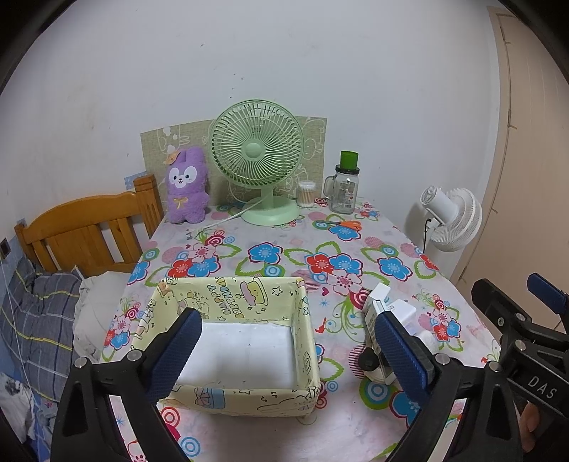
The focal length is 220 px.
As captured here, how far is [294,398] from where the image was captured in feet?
0.506

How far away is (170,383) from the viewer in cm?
7.0

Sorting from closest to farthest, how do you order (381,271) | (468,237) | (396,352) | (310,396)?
(396,352) < (310,396) < (381,271) < (468,237)

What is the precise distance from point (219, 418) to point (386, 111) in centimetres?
92.2

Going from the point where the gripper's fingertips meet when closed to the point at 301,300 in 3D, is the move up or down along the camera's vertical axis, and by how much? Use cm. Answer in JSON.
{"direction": "down", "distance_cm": 2.6}

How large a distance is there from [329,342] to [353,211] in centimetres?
47.2

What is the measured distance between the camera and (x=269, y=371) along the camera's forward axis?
0.257 m

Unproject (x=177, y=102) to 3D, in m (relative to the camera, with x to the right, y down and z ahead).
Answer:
(-0.326, -0.439, 0.486)

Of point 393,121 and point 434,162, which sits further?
point 434,162

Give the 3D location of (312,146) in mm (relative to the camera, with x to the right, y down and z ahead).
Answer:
(85, -333, 657)

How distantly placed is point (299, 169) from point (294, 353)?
23.02 inches

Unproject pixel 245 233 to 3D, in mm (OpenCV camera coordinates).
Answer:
(-105, -38, 555)

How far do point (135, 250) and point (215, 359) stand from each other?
2.133 feet

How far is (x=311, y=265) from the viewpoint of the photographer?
452 millimetres

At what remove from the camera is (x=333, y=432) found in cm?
18.8

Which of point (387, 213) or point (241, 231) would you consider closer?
point (241, 231)

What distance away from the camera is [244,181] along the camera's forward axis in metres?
0.498

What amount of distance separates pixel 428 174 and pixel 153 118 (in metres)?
1.085

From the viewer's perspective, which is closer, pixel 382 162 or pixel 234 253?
pixel 234 253

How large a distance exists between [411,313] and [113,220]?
2.968 ft

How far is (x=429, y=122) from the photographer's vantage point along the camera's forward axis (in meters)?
0.642

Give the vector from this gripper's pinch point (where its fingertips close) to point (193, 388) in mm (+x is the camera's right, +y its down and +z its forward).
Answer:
(-82, 89, 20)

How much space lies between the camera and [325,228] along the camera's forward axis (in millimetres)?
577

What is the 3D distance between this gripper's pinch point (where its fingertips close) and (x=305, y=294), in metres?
0.128

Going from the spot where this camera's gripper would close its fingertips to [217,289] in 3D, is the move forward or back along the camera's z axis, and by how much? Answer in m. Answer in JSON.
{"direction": "forward", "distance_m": 0.145}

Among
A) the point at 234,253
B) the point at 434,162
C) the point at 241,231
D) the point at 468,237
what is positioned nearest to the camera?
the point at 234,253

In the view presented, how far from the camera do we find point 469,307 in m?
0.327
